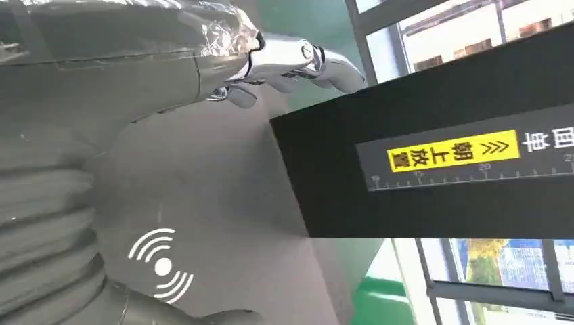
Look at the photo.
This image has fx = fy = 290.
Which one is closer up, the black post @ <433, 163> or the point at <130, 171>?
Going with the point at <130, 171>.
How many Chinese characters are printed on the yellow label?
Four
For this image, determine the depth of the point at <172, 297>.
About 22.3 centimeters.
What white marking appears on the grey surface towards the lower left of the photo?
A dot with curved lines on two sides
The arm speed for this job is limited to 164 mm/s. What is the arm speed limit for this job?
164 mm/s
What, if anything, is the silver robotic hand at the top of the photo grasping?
The hand does not appear to be grasping anything.
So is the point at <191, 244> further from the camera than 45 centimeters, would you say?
no
